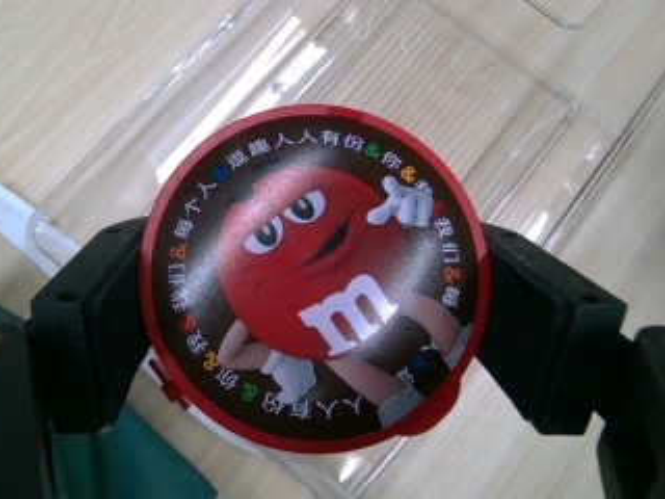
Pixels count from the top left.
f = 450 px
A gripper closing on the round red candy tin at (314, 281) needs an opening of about 6.6 centimeters.
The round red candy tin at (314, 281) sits 8.4 centimeters from the camera.
